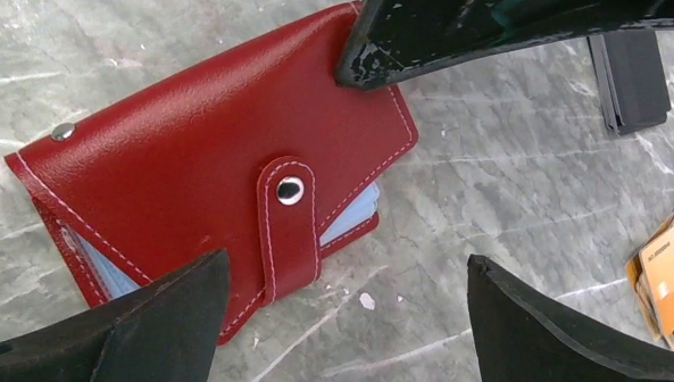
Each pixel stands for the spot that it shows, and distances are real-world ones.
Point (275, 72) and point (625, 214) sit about 23.1 cm from each other.
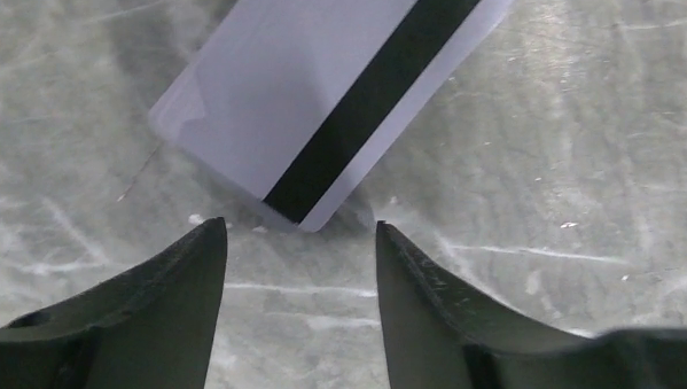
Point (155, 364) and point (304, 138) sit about 7.1 cm from each other.
